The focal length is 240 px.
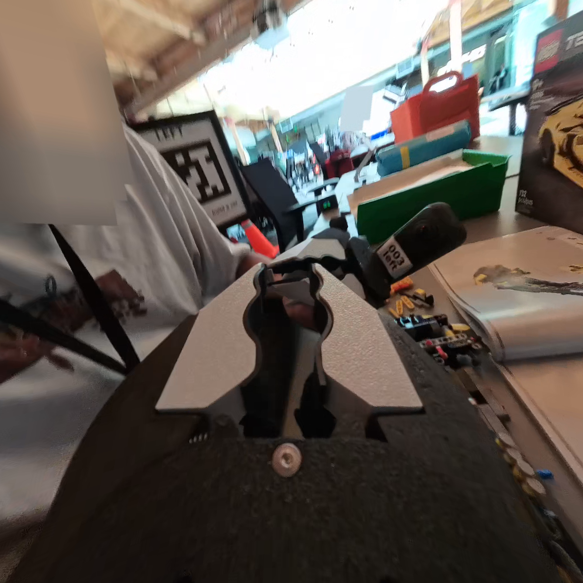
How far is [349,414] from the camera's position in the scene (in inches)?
2.64

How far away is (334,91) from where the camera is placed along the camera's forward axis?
4989 millimetres

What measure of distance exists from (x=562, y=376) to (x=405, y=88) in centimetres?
620.4

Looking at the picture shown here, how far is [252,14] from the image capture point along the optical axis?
3755mm

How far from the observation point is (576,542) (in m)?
0.136

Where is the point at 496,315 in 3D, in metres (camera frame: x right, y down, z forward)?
(0.210, 0.024, 0.251)

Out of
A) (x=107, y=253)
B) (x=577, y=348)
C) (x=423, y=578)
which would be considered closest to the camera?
(x=423, y=578)

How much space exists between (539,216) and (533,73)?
0.213 meters

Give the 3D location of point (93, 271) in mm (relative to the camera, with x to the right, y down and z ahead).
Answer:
(-223, -22, 276)

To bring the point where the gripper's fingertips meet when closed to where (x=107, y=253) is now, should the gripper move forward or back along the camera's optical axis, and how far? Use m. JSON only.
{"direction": "forward", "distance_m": 0.141}

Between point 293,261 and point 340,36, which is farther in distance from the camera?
point 340,36

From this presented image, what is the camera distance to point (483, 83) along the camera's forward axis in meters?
4.243

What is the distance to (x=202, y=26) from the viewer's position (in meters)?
3.924

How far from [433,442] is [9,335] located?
32.5cm

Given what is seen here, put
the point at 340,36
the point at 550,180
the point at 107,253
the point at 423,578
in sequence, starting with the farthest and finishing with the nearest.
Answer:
the point at 340,36
the point at 550,180
the point at 107,253
the point at 423,578

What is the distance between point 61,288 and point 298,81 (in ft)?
20.743

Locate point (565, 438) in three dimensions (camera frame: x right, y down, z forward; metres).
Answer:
(0.194, 0.104, 0.173)

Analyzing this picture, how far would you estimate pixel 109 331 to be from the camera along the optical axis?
27.0 cm

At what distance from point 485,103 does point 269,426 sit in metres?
5.265

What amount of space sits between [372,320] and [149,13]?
5088 millimetres

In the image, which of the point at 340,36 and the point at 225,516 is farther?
the point at 340,36

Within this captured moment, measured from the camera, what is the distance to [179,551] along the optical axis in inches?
1.53

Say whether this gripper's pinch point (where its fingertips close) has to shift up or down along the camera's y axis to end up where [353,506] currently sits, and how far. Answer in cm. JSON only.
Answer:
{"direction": "down", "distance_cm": 5.3}

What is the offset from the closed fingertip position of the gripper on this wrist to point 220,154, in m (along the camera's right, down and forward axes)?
(-0.202, -0.380, 0.551)

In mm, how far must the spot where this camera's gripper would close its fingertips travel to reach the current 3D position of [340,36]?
6466

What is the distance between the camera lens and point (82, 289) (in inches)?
10.11

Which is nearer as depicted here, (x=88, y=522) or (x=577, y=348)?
(x=88, y=522)
